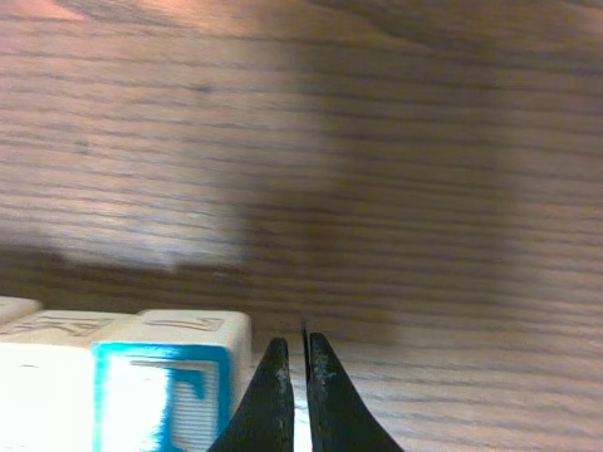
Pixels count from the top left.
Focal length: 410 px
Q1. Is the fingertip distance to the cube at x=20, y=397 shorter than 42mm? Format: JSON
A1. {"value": false}

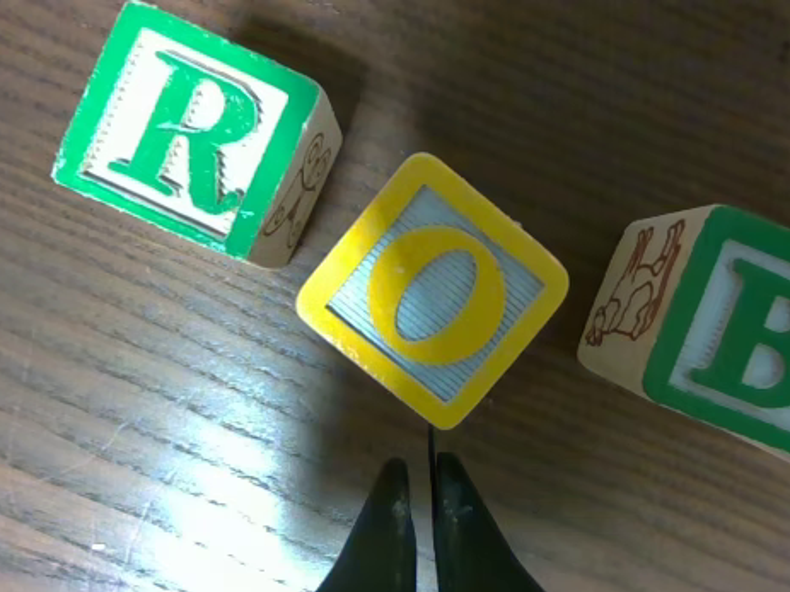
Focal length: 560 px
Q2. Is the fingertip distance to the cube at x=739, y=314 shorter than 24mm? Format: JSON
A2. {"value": false}

